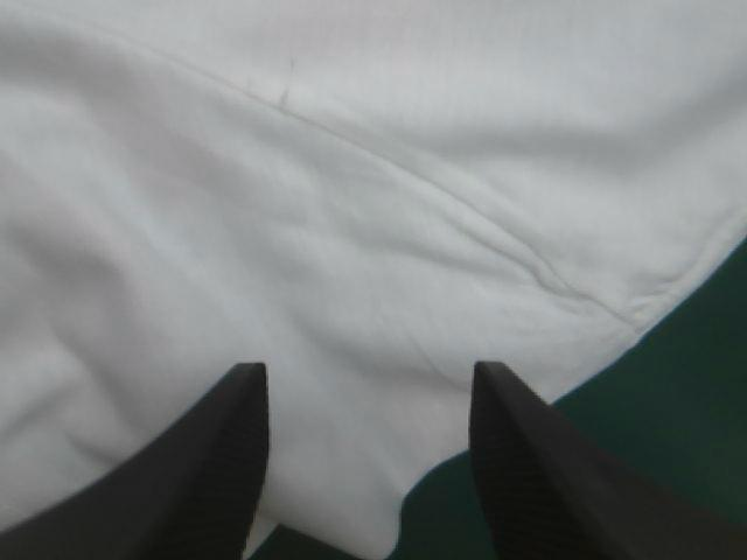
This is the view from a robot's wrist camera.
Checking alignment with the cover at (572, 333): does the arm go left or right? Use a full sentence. To center on the cover at (572, 333), the arm must translate right.
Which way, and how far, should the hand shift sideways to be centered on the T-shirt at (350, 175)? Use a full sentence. The left-right offset of the T-shirt at (350, 175) with respect to the end effector is 0.6 centimetres to the left.
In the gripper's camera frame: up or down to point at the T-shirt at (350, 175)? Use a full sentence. To point straight at the T-shirt at (350, 175), the robot's hand shifts in its camera picture up.
